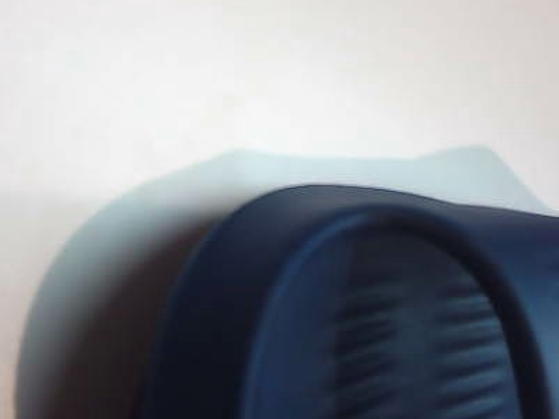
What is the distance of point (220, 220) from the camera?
11.8 centimetres

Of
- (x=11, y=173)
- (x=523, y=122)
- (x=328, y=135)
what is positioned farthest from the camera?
(x=523, y=122)

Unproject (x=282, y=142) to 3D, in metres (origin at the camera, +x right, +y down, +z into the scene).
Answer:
(0.001, -0.014, 0.132)

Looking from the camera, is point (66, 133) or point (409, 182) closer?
point (66, 133)

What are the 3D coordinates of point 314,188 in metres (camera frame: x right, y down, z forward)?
(0.007, -0.004, 0.128)

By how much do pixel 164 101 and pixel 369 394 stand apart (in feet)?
0.209

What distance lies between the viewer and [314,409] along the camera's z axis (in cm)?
10.6

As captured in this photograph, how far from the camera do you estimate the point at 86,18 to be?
0.338ft

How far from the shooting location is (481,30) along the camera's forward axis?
0.618ft

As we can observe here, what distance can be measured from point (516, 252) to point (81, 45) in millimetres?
77

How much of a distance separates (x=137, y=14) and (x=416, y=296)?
0.233 feet

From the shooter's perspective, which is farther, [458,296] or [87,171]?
[458,296]

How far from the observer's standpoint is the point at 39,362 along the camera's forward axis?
0.095 m

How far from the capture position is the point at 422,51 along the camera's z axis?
16.6 cm

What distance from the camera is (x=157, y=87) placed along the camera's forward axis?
4.39 inches

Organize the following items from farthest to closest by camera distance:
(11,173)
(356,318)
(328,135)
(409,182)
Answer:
(409,182)
(328,135)
(356,318)
(11,173)

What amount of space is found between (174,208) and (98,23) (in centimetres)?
3.2

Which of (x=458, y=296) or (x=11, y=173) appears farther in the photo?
(x=458, y=296)

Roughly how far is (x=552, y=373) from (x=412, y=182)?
0.076 meters

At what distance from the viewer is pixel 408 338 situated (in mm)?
119

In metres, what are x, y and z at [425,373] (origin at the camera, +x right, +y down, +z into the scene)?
(0.028, 0.031, 0.119)

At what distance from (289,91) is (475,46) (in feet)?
0.259

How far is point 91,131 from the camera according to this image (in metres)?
0.103
